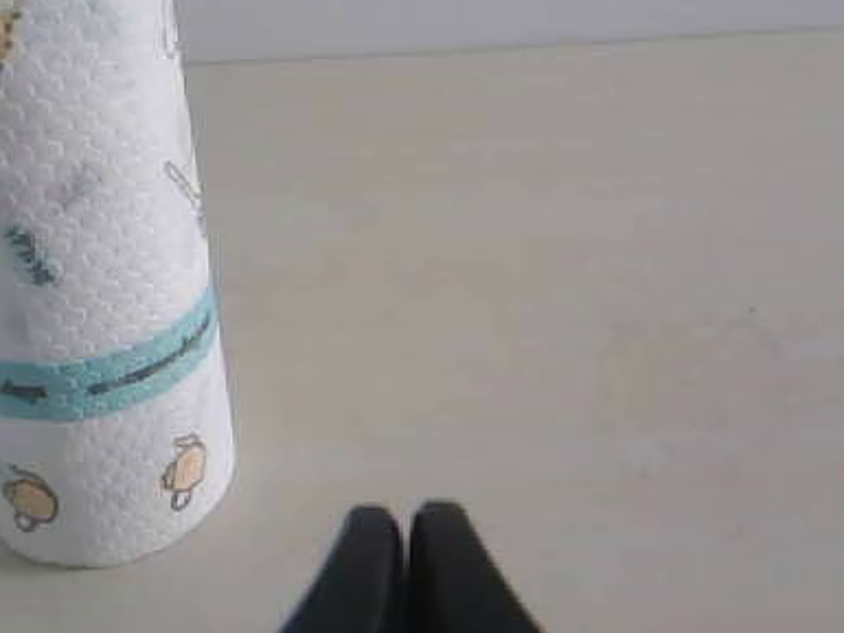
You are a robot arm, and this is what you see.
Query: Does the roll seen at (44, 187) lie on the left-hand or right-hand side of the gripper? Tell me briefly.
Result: To grasp the roll seen at (44, 187), the jaws have to slide left.
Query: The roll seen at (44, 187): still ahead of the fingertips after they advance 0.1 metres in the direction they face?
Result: Yes.
